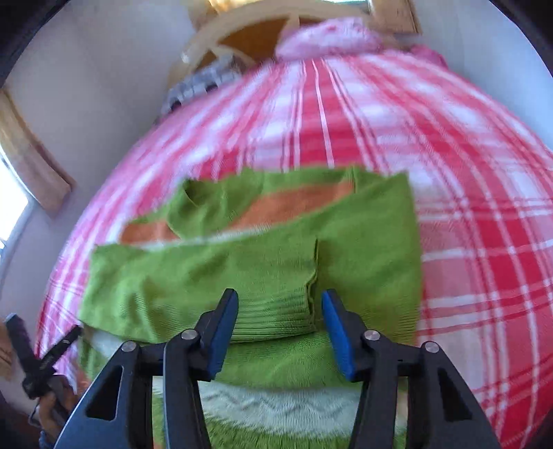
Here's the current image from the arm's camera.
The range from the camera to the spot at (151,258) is 20.1cm.
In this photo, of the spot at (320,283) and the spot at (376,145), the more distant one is the spot at (376,145).
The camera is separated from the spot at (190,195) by 24.1cm.
